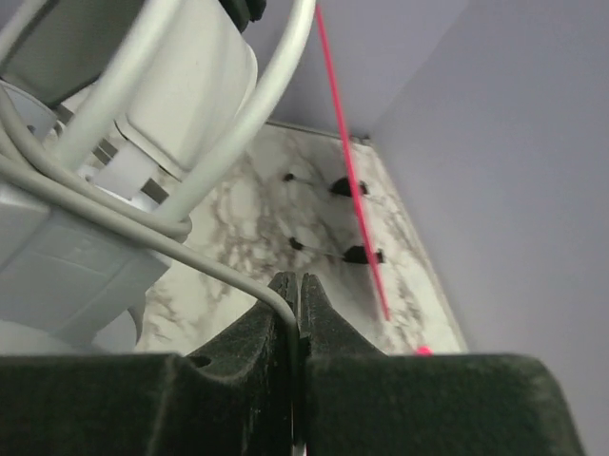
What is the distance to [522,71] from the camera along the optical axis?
65.9 cm

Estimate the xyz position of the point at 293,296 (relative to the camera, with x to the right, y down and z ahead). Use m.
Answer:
(-0.003, 0.020, 0.118)

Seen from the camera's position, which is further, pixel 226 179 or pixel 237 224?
pixel 226 179

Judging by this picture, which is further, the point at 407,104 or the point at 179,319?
the point at 407,104

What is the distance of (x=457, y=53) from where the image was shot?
77.8 centimetres

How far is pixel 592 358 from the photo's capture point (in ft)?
1.801

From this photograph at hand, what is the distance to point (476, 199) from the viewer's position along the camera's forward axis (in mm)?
727

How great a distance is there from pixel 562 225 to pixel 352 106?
0.493 meters

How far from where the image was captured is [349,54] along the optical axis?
790 mm

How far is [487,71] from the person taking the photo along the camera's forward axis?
28.29 inches

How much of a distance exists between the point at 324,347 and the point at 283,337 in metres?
0.014

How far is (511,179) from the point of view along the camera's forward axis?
2.198 ft

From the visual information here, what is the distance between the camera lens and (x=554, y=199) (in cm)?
60.7

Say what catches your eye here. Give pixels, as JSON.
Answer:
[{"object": "thin grey cord", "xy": [195, 256]}]

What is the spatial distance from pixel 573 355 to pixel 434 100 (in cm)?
51.9

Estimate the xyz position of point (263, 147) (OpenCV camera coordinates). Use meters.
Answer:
(-0.076, -0.148, 0.766)

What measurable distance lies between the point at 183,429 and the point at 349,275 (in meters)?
0.654

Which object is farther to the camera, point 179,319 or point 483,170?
point 483,170
